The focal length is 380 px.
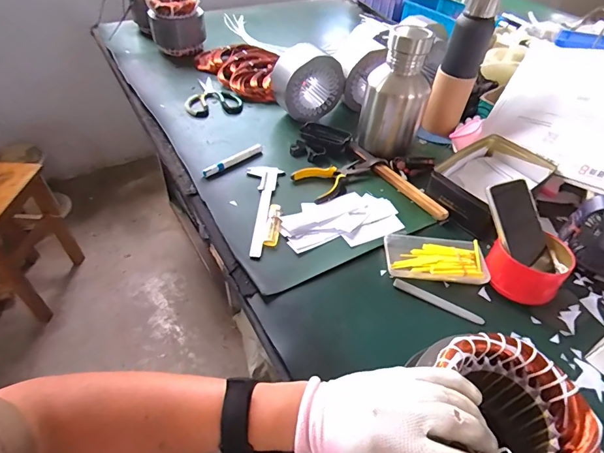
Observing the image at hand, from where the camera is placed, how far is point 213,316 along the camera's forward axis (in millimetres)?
1386

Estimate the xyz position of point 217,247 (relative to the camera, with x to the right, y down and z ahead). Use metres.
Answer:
(-0.135, 0.033, 0.610)

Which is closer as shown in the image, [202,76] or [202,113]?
[202,113]

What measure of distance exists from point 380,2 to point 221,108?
91.6 cm

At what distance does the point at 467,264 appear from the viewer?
1.949 ft

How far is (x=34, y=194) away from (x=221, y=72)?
0.687 m

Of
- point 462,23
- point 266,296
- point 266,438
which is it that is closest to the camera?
point 266,438

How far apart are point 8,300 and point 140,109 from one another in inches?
37.36

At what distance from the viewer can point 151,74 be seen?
1.012 metres

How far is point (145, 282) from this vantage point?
1.428 meters

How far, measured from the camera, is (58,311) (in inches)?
52.71

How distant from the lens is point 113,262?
151.6 centimetres

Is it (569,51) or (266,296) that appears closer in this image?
(266,296)

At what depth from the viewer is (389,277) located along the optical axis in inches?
23.15

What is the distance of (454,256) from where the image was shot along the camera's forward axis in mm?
602

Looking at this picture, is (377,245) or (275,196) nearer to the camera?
(377,245)

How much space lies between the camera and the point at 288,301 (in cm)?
54.5

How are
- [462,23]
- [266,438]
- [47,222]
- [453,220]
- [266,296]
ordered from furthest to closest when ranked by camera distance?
[47,222], [462,23], [453,220], [266,296], [266,438]

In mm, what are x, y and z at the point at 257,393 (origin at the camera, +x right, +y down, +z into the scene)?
(-40, 151, 344)

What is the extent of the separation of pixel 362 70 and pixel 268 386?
2.402 feet

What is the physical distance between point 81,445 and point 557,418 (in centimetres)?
40.2

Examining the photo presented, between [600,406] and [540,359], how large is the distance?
22.2 centimetres

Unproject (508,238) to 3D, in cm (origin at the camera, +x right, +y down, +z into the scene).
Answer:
(30.6, 1.8, 57.7)
